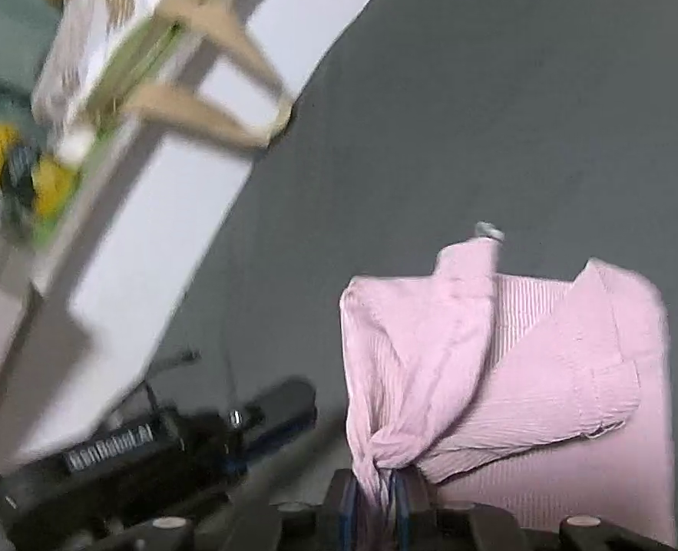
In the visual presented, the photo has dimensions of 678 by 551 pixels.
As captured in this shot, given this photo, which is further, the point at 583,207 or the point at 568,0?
the point at 568,0

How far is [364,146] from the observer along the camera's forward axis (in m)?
0.489

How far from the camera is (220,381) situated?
0.466 m

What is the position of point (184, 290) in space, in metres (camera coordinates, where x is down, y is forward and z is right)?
(0.014, 0.641, -0.176)

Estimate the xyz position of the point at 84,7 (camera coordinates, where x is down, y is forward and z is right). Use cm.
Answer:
(-41.7, 74.5, -38.7)

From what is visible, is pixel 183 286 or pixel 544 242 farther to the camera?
pixel 183 286

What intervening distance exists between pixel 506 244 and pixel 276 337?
19.8cm

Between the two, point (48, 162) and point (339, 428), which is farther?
point (48, 162)

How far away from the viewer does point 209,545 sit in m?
0.084

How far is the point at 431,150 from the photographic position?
41.7cm

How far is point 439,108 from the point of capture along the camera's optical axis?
17.26 inches

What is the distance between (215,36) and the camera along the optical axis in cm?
58.2

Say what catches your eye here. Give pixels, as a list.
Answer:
- pink garment (553, 376)

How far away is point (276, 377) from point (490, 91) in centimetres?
26.4

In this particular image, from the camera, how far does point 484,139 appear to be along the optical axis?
38.1 centimetres

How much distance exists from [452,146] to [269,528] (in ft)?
1.166

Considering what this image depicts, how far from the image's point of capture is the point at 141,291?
0.615 meters

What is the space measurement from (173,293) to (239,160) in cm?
17.0
